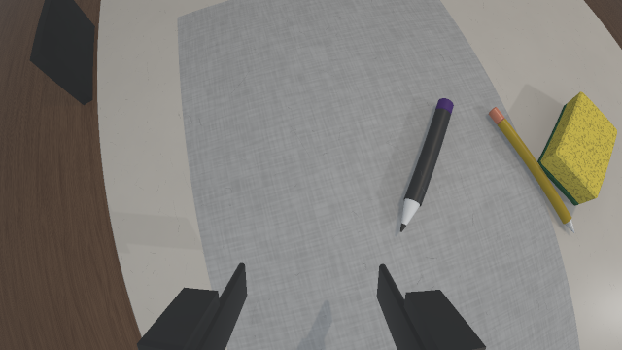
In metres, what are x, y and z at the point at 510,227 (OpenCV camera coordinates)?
(0.155, 0.041, 0.211)

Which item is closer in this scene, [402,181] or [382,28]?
[402,181]

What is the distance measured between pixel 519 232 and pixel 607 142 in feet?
0.417

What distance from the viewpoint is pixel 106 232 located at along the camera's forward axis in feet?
3.258

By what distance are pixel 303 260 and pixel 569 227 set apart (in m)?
0.222

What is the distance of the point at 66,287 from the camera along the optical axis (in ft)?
3.061

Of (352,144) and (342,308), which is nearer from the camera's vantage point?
(342,308)

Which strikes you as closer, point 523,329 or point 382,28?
point 523,329

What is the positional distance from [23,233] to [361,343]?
1.573m

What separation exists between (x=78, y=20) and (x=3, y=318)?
4.929 ft

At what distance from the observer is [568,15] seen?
0.913ft

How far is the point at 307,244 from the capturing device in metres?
0.216

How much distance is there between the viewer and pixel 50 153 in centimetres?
111.1

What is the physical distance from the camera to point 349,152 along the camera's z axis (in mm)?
234

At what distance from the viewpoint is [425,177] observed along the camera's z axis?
21.2 centimetres

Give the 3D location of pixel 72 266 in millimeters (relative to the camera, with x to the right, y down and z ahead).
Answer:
(-933, 359, 957)

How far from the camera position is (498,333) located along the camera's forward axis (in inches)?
7.38
